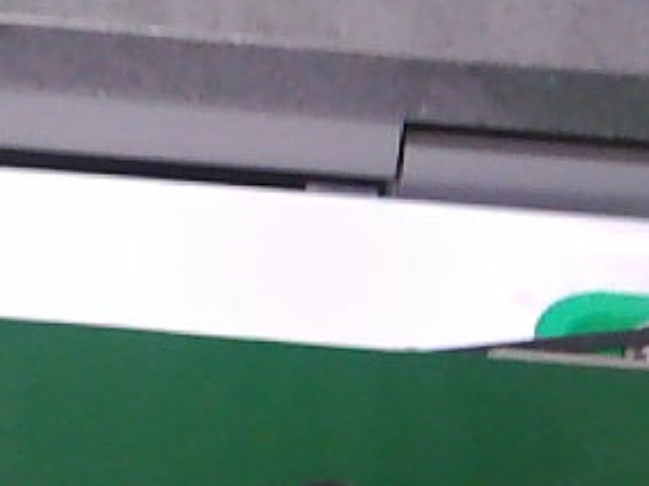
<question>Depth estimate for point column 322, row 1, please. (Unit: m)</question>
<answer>0.577 m</answer>
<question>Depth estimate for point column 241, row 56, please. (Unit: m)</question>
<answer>0.546 m</answer>
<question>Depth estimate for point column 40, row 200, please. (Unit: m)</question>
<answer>0.577 m</answer>
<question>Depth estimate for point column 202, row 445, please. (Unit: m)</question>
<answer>0.382 m</answer>
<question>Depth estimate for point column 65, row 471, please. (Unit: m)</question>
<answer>0.370 m</answer>
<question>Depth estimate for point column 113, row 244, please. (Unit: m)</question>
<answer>0.556 m</answer>
